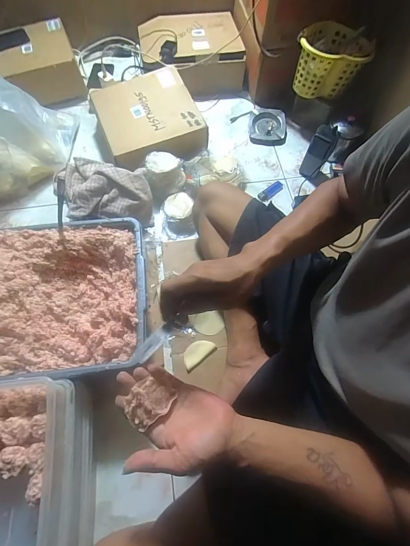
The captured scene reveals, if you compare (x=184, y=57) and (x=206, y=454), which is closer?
(x=206, y=454)

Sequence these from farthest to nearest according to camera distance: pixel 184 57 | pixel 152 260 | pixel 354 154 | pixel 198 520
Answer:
pixel 184 57
pixel 152 260
pixel 198 520
pixel 354 154

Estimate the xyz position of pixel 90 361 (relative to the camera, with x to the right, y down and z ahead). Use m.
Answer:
(-0.214, 0.165, 0.508)

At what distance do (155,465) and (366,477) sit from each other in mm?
253

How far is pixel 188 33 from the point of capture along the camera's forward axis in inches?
35.23

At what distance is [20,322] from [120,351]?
0.19 meters

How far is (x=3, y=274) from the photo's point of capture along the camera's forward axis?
1.638ft

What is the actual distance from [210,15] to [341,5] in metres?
0.42

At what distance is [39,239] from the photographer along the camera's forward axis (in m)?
0.54

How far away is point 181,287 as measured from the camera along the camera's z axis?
13.36 inches

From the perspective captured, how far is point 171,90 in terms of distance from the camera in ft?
2.49

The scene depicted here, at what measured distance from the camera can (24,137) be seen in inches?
28.34

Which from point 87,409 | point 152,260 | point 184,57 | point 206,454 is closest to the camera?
point 206,454

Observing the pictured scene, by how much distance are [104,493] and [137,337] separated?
290 millimetres

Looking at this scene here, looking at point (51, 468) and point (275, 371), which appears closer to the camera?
point (51, 468)

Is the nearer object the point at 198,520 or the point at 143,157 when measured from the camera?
the point at 198,520

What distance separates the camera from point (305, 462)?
1.094 feet

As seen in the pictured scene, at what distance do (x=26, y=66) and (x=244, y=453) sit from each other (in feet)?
3.65

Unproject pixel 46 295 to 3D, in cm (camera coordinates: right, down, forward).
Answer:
(-30.8, 4.4, 52.9)

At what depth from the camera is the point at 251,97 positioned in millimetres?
942

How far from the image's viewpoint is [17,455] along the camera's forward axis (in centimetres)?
37.2

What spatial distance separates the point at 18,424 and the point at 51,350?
148mm

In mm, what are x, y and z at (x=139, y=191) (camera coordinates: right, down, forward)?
(-157, -195, 652)
